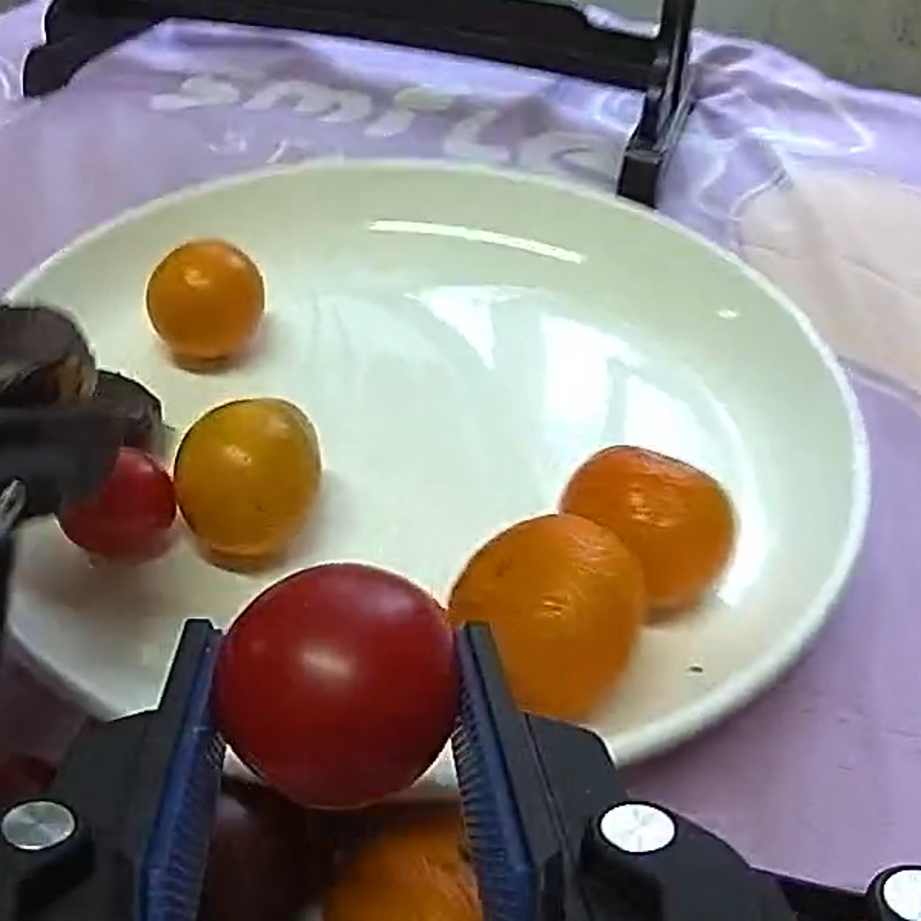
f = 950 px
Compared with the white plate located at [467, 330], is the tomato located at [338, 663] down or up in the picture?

Down.

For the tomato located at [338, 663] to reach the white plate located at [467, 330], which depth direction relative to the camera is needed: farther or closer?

Farther.

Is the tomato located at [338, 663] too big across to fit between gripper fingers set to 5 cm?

No.

